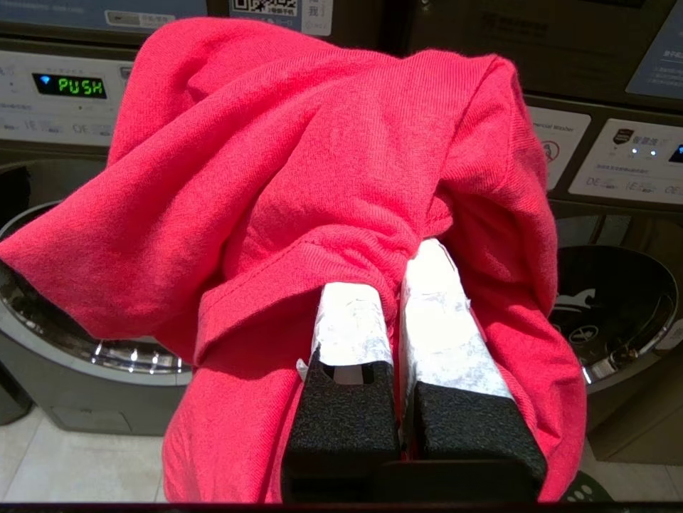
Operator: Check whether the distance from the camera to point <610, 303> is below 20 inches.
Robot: No
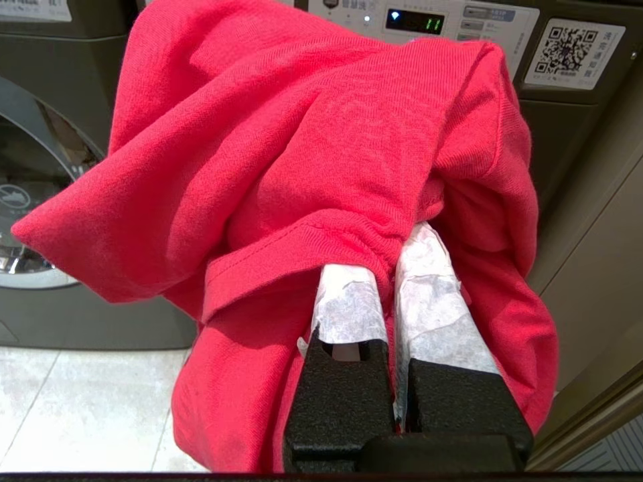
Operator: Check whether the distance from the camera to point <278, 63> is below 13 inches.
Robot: Yes
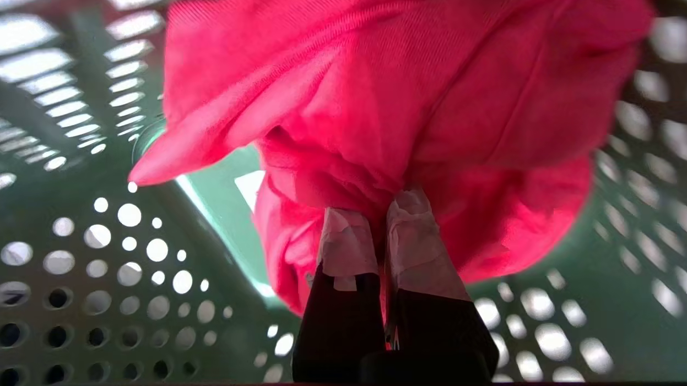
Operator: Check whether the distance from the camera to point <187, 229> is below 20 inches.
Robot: Yes
